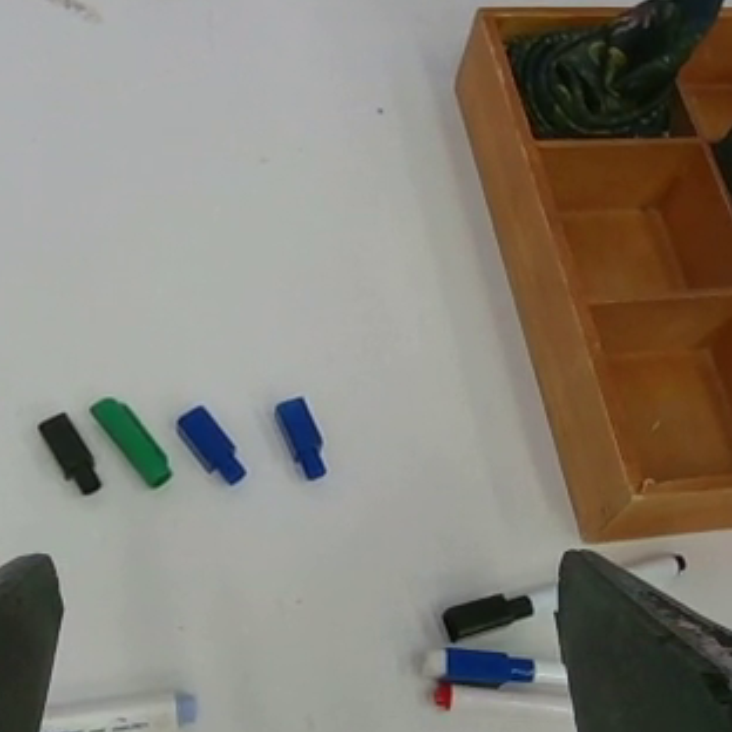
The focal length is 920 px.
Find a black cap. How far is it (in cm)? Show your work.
Location: (57, 432)
Edges: (50, 417), (95, 492)
Size in pixels = √((95 − 50)² + (492 − 417)²) = 87 px
Real size ≈ 3.5 cm
Distance = focal length × real size ÷ size in pixels = 920 × 3.5 ÷ 87 = 37.0 cm
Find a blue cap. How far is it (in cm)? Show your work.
Location: (198, 428)
Edges: (185, 413), (238, 481)
Size in pixels = √((238 − 185)² + (481 − 413)²) = 86 px
Real size ≈ 3.5 cm
Distance = focal length × real size ÷ size in pixels = 920 × 3.5 ÷ 86 = 37.4 cm
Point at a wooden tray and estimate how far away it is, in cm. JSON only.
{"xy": [714, 397], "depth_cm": 41.1}
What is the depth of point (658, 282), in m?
0.435
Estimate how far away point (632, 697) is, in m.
0.114
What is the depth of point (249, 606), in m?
0.348
